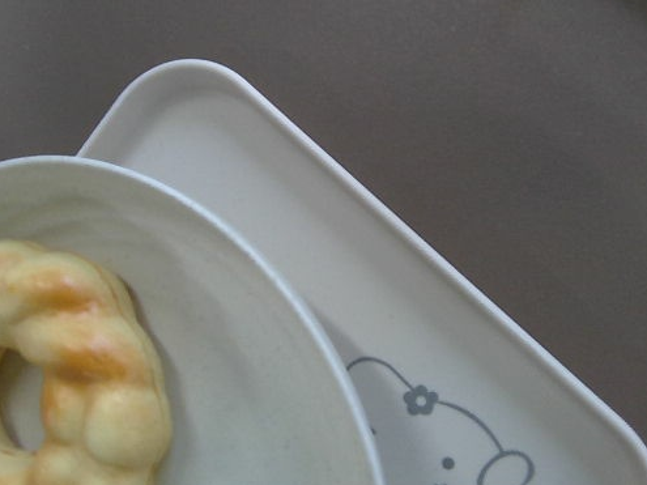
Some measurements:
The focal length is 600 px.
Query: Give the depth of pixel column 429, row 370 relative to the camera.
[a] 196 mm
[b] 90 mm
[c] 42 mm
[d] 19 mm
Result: [a] 196 mm
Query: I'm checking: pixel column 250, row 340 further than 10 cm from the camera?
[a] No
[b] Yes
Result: [b] Yes
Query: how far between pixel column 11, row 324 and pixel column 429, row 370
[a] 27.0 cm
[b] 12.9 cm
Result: [b] 12.9 cm
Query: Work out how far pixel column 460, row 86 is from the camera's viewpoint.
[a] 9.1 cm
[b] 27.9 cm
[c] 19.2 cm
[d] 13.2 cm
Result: [c] 19.2 cm
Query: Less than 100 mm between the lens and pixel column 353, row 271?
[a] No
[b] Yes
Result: [a] No
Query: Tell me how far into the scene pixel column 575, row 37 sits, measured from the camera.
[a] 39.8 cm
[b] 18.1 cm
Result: [b] 18.1 cm
